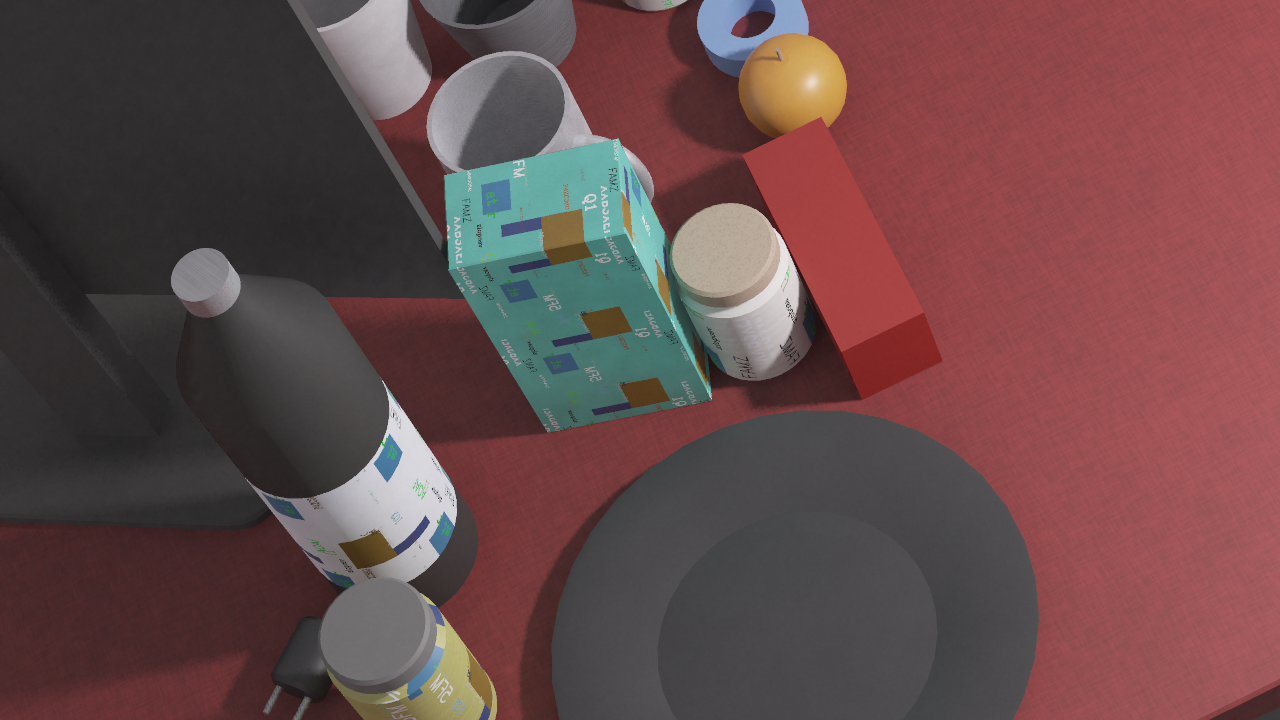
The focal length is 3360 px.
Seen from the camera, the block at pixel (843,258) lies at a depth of 1.84 meters.
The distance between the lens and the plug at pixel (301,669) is 1.84 meters.
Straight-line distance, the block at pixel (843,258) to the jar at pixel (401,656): 0.33 meters.
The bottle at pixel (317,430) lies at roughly 1.69 meters from the camera.
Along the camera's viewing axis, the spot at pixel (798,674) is 1.78 meters out.
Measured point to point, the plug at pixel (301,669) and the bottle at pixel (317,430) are 0.20 meters apart.
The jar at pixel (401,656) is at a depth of 1.72 meters.
